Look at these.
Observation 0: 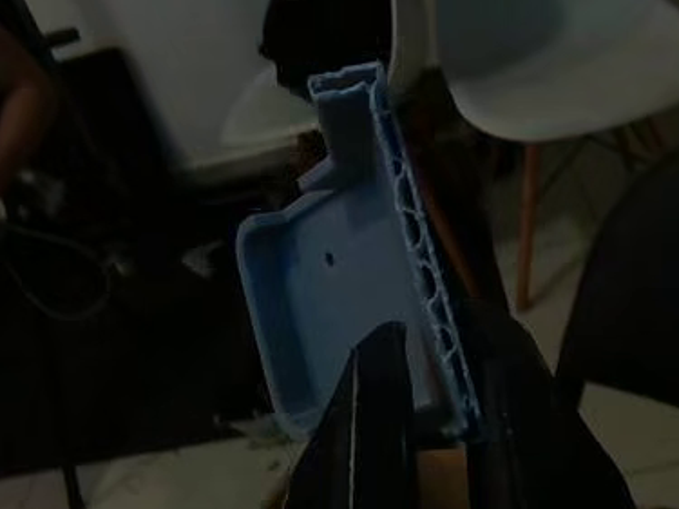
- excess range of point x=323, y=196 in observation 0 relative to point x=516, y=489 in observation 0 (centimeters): 6.8
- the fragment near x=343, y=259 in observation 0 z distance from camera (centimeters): 14.1
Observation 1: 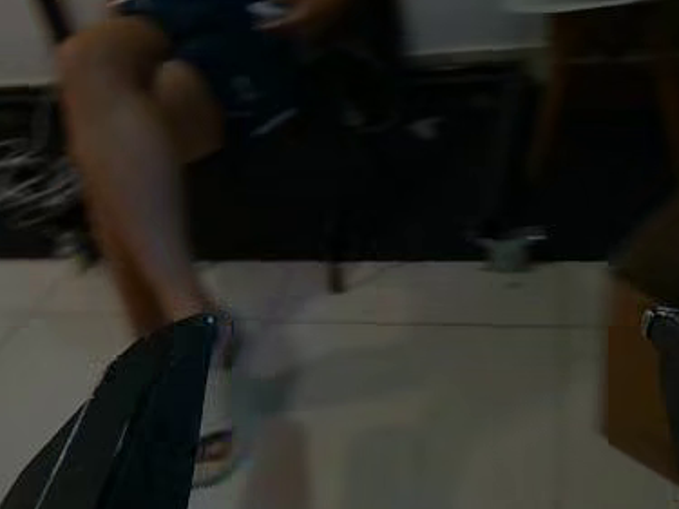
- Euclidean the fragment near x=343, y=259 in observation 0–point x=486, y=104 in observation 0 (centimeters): 103.7
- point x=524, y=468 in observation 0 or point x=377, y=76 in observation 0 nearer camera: point x=524, y=468 in observation 0
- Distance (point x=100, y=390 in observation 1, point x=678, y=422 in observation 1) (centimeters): 7.7
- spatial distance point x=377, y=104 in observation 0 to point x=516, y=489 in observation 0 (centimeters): 6.7
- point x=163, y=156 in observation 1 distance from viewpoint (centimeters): 101.2
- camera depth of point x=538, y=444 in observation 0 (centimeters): 7.6
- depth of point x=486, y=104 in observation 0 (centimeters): 112.6
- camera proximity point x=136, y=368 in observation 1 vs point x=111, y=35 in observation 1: point x=136, y=368 in observation 1
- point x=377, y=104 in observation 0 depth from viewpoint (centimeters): 11.9
